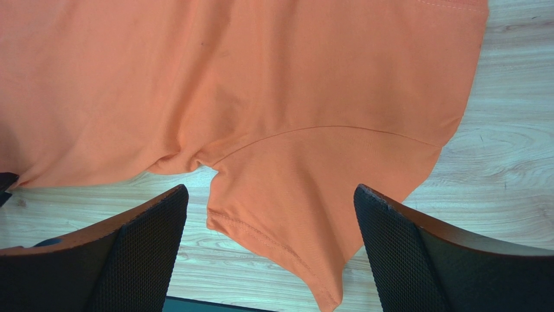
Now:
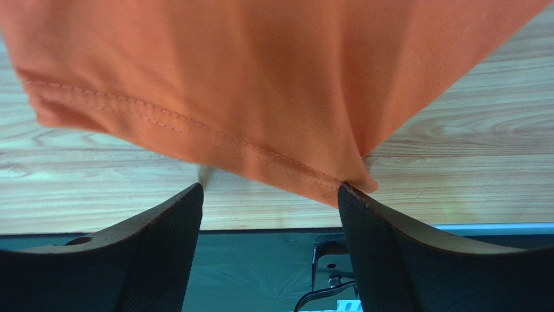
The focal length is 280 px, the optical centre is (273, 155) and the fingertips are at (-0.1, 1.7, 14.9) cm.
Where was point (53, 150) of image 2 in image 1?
[202, 248]
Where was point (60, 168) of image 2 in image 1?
[201, 257]
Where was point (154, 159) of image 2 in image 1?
[242, 257]
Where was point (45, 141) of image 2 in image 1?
[200, 243]
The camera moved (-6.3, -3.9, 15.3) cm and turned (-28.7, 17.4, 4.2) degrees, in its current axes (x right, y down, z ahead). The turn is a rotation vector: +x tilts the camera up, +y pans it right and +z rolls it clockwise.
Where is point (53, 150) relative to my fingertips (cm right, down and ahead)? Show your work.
In image 1: (202, 248)
Lens distortion: too large to triangulate
Estimated depth ≈ 13.6 cm
Right of the camera = (x - centre x) * depth / focal length = (53 - 273) * 13.6 / 280 = -10.7 cm
Down from the camera = (y - centre y) * depth / focal length = (150 - 155) * 13.6 / 280 = -0.2 cm
Offset = (right, down, depth) - fingertips = (-10.7, -0.2, 13.6) - (-0.1, 1.7, 14.9) = (-10.6, -1.9, -1.3) cm
Between the fingers? no
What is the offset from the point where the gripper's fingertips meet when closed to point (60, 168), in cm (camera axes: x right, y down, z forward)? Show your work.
In image 1: (201, 257)
Lens distortion: small
Corrected for the turn = (201, 257) rotated by (28.7, -17.4, -4.2) degrees = (109, 123)
Disparity in x = 109 - 60 = 49 px
Pixels from centre = 109 - 273 = -164 px
Depth = (focal length * move right - pixels from centre * move ahead) / disparity = (280 * (-6.3) - (-164) * 15.3) / 49 = (-1764 - (-2509.2)) / 49 = 745.2 / 49 = 15.2 cm
Right of the camera ≈ -11.7 cm
Down from the camera ≈ 0.7 cm
Offset = (right, down, depth) - fingertips = (-11.7, 0.7, 15.2) - (-0.1, 1.7, 14.9) = (-11.6, -1.0, 0.3) cm
Between the fingers? no
